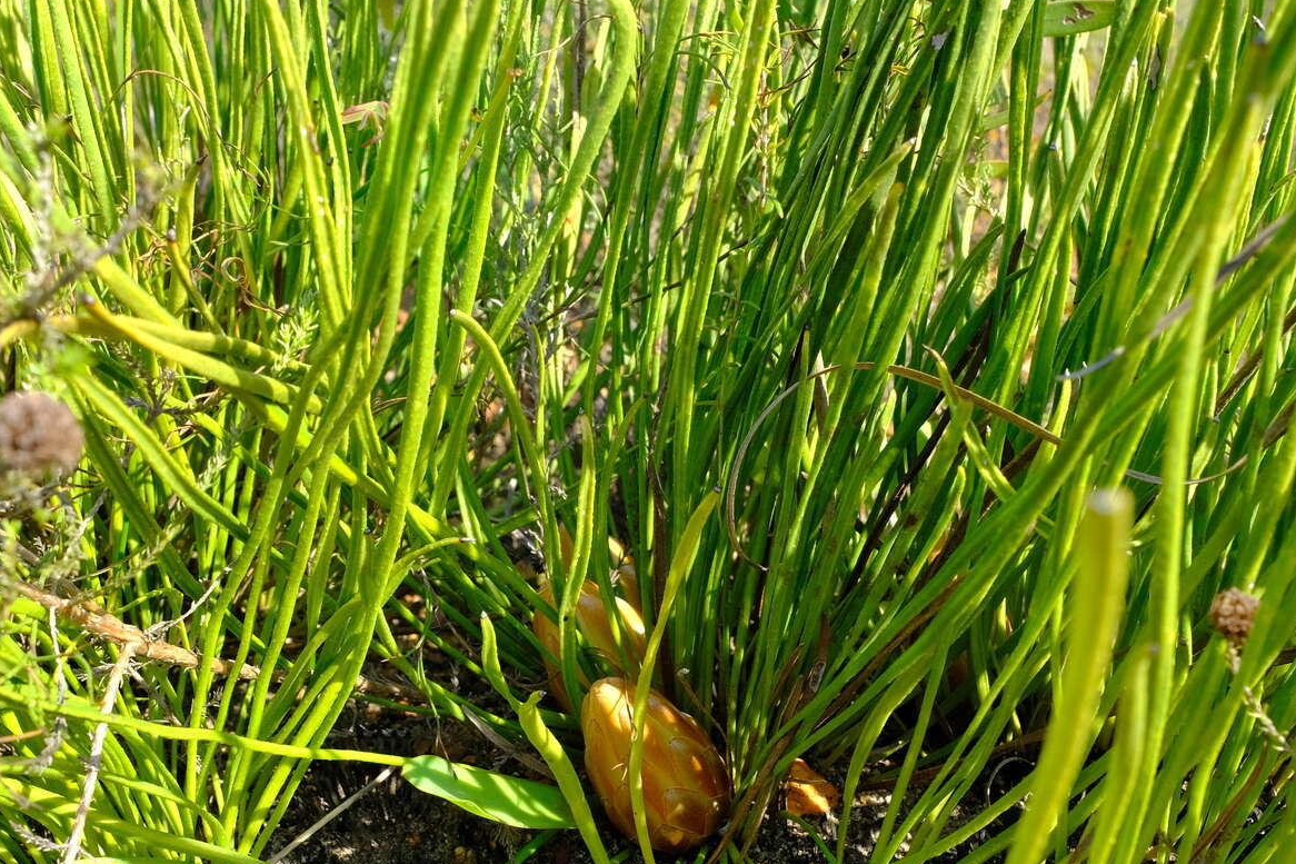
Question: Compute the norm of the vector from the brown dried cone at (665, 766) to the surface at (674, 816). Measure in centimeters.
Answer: 1.3 cm

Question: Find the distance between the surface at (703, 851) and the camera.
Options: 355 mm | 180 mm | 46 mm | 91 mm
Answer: 355 mm

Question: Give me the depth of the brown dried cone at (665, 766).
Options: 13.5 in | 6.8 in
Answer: 13.5 in

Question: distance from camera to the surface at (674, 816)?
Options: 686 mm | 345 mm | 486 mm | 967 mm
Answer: 345 mm

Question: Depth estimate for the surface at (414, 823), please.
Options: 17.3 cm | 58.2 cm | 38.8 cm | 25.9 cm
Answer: 38.8 cm

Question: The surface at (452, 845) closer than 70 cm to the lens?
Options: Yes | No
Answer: Yes

